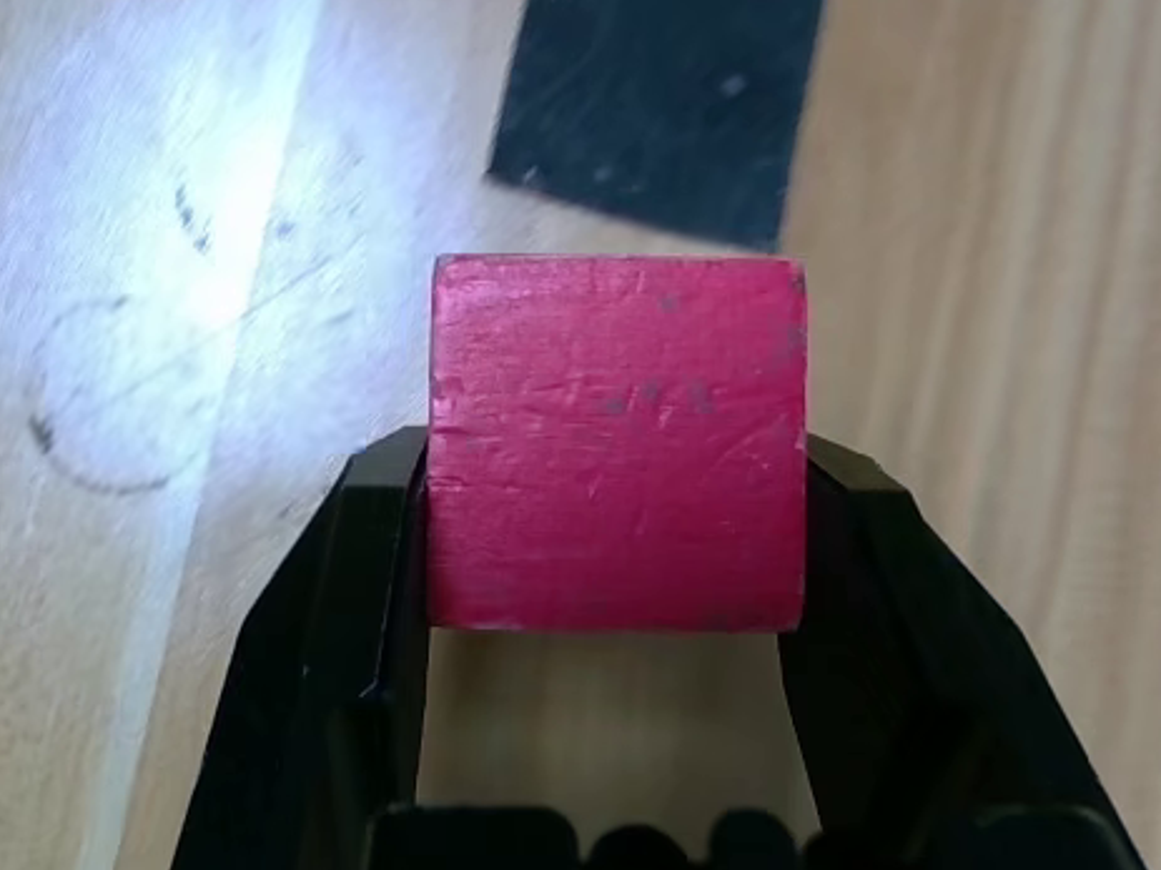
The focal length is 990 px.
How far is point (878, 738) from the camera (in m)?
0.090
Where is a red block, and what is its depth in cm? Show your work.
Position in the image: (615, 442)
Edges: (430, 443), (806, 443)
Span in the image = 806 - 430 = 376 px
Real span: about 4.1 cm
Depth = focal length * real span / span in the image = 990 * 4.1 / 376 = 10.8 cm
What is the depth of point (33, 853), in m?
0.149
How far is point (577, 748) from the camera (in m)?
0.155
